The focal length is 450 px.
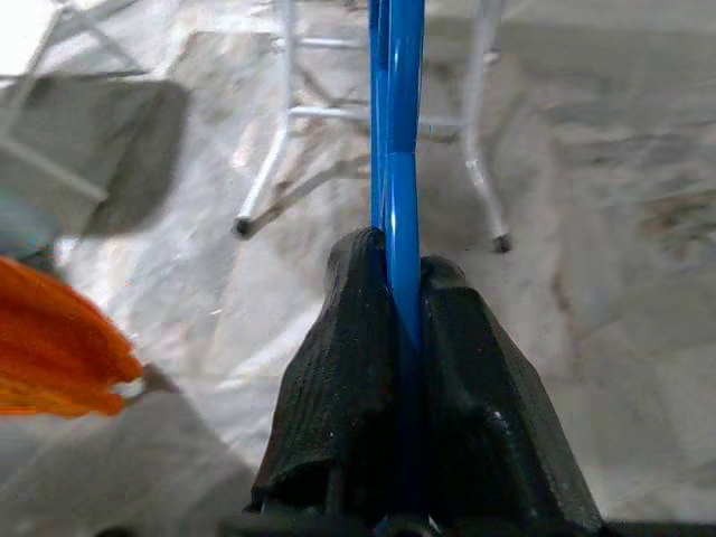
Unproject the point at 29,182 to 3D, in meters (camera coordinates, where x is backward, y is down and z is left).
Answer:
(-0.918, -0.162, 0.669)

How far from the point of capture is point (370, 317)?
0.218ft

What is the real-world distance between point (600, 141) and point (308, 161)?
2.145 ft

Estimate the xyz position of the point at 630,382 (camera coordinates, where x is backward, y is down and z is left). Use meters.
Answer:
(-0.775, 0.206, -0.468)

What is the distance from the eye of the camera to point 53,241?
853 millimetres

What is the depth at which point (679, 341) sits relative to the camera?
802 mm

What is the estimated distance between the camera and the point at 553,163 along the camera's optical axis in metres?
0.972

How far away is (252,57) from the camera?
1.139 meters

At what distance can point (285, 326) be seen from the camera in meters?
0.785

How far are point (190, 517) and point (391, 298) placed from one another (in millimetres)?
699

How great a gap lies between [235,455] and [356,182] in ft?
1.821

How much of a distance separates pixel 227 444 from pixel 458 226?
0.560 metres

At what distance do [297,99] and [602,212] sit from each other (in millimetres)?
714

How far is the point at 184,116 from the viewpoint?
1024 millimetres

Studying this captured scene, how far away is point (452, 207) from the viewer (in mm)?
903

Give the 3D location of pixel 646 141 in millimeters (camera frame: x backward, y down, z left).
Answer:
(-1018, -273, -651)

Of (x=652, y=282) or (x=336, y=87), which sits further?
(x=336, y=87)

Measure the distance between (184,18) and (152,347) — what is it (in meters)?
0.932

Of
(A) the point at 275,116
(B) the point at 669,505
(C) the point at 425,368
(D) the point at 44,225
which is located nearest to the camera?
(C) the point at 425,368

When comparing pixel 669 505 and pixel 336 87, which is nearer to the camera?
pixel 669 505

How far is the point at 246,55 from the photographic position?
3.753 ft

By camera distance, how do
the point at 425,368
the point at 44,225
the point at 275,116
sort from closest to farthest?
1. the point at 425,368
2. the point at 44,225
3. the point at 275,116
